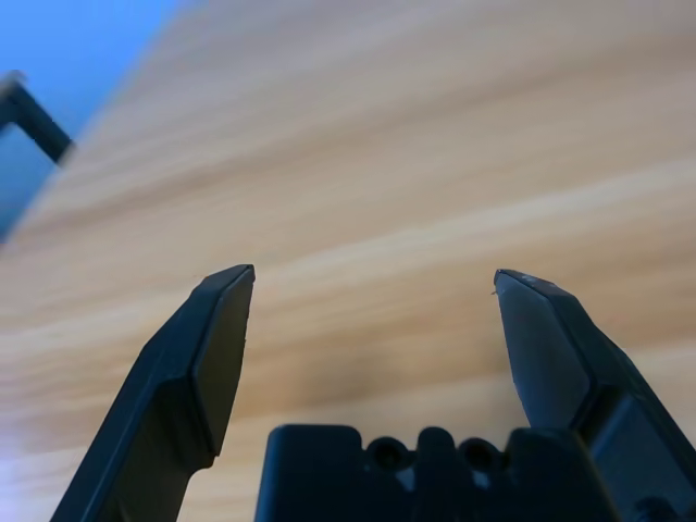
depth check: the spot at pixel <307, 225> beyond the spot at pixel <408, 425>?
yes
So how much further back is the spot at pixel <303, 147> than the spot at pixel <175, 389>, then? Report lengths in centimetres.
Compared with the spot at pixel <175, 389>, the spot at pixel <303, 147> is farther from the lens by 26.2 centimetres.
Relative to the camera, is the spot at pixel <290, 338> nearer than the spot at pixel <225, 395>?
no
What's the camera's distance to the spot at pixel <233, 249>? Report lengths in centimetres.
The camera is separated from the spot at pixel <233, 249> by 27.8 centimetres.
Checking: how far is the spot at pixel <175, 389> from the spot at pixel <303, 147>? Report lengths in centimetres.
The segment joining the spot at pixel <175, 389> and the spot at pixel <303, 147> has a length of 28.6 centimetres.
